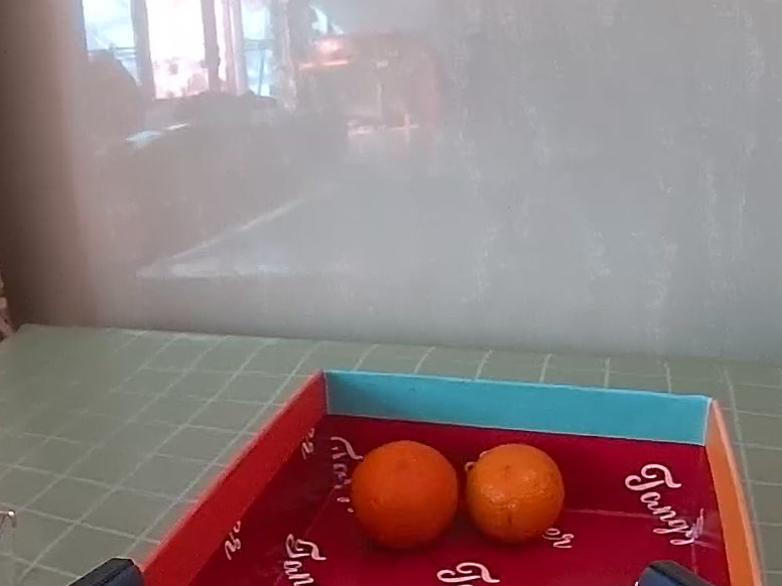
How wide is the orange located at (402, 487), for grasping purposes?
A: 4.1 cm B: 8.2 cm
A: 4.1 cm

I want to know how far the box is from the camera.
A: 44.0 cm B: 17.8 cm C: 28.0 cm D: 69.2 cm
C: 28.0 cm

Can you measure the orange located at (402, 487) to the box located at (268, 573)?
A: 1.9 cm B: 6.1 cm C: 3.4 cm
B: 6.1 cm

